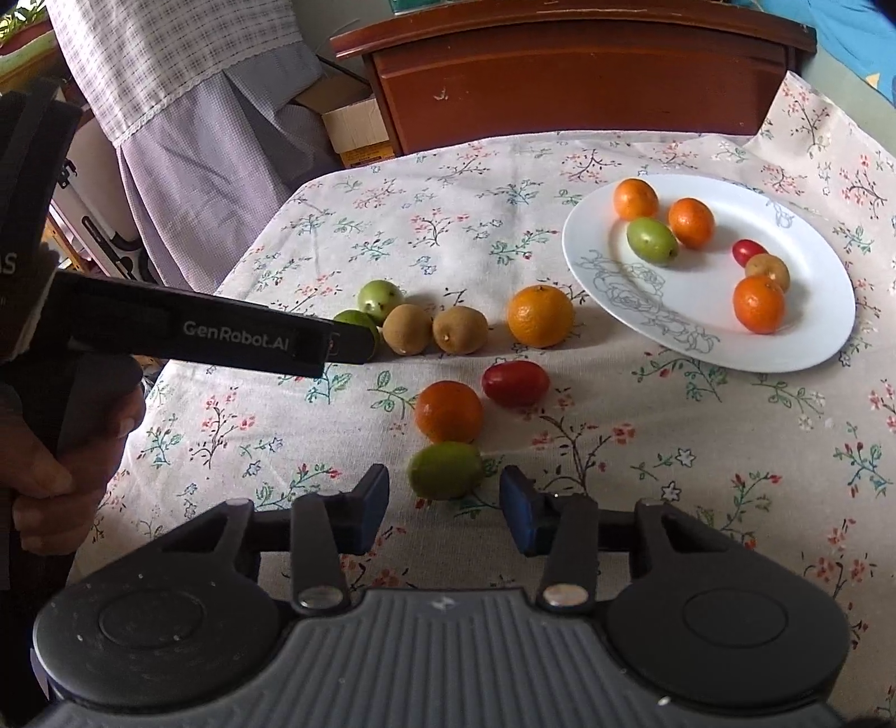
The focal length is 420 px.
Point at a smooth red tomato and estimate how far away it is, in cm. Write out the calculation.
Pixel: (515, 383)
Opposite edges: (481, 384), (549, 384)
Size in the image = 549 - 481 = 68 px
True size ≈ 3.2 cm
Depth = focal length × true size / size in the image = 420 × 3.2 / 68 = 19.8 cm
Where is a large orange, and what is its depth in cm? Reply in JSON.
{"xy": [540, 316], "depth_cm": 19.9}
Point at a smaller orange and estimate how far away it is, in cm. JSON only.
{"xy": [448, 411], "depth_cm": 17.5}
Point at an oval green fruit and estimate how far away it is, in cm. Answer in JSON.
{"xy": [446, 470], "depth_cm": 16.3}
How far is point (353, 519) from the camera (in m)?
0.094
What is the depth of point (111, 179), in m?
0.504
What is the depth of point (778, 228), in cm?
21.6
